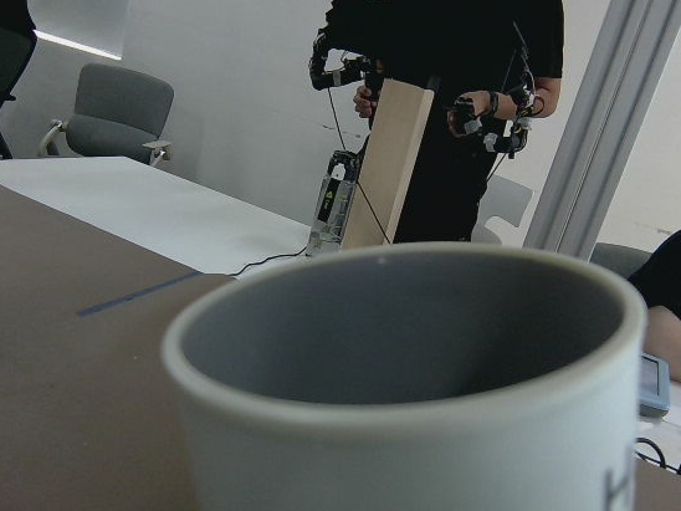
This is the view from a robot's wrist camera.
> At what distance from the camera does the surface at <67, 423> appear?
42.8 centimetres
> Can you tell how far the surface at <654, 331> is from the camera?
107.9 centimetres
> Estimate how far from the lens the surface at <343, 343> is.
12.0 centimetres
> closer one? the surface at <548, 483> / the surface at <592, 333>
the surface at <548, 483>
